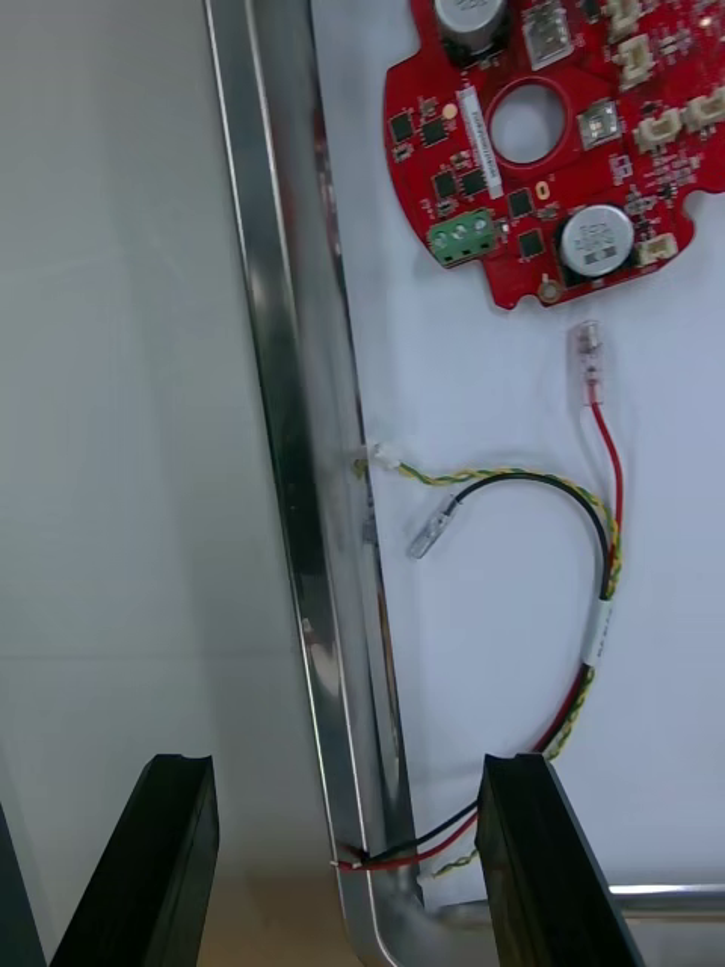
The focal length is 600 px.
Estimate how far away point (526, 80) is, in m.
0.15
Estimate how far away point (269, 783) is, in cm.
22.1
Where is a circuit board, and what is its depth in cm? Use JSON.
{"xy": [642, 109], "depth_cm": 14.1}
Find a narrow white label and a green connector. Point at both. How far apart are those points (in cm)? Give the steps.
Narrow white label: at (468, 101), depth ≈ 15.2 cm
Green connector: at (472, 233), depth ≈ 15.8 cm
Offset in the image plane ≈ 3.2 cm
Depth offset = 15.8 - 15.2 = 0.6 cm
Total distance = √(offset in the image plane² + depth offset²) = √(3.2² + 0.6²) = 3.3 cm
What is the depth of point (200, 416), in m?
0.19
